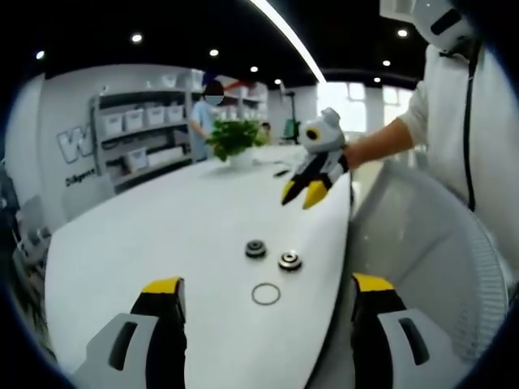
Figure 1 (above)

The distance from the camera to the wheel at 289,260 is 27.9 cm.
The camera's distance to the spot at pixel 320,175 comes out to 26.8 cm.
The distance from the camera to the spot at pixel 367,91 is 367.3 cm.
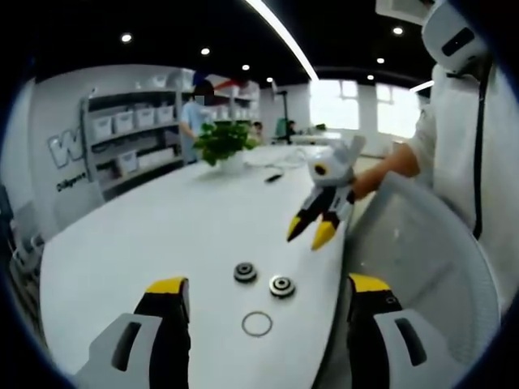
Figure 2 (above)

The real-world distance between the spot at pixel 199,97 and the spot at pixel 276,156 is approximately 102.1 cm.
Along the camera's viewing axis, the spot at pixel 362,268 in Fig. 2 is 26.7 cm out.
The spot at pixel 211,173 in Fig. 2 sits 98.5 cm from the camera.
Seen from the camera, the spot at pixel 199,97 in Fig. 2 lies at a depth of 145.0 cm.
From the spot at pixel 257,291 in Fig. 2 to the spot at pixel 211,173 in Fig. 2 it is 83.8 cm.
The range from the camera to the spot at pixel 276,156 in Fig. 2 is 134.6 cm.
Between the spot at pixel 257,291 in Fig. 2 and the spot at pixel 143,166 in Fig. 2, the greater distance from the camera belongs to the spot at pixel 143,166 in Fig. 2.
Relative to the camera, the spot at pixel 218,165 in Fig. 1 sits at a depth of 116.5 cm.
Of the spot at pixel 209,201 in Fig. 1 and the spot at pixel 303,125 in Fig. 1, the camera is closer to the spot at pixel 303,125 in Fig. 1.
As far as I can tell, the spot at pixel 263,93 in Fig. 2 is 485.2 cm from the camera.
